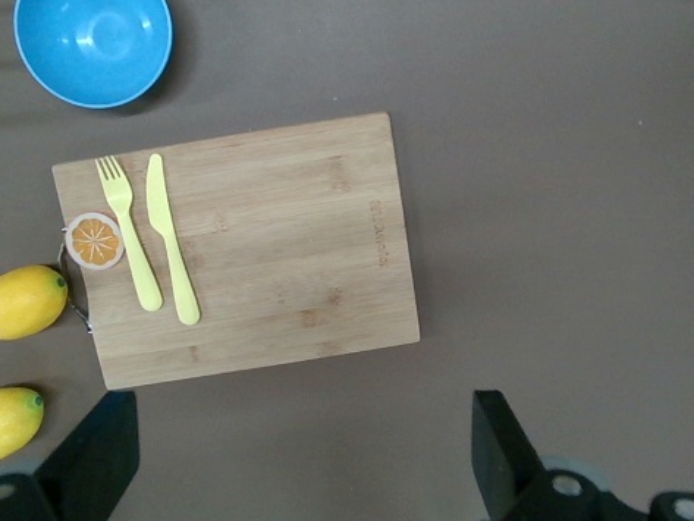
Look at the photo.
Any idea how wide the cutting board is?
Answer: Around 323 millimeters, I'd say.
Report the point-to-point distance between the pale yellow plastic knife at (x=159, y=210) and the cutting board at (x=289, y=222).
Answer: I get 127 millimeters.
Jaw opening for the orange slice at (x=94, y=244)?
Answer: roughly 56 millimeters
